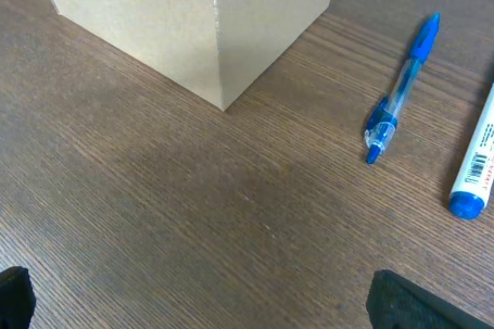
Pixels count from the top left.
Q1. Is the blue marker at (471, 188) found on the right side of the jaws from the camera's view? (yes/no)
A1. yes

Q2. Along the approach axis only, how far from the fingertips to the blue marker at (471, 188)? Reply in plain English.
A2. I'd say 8.5 cm.

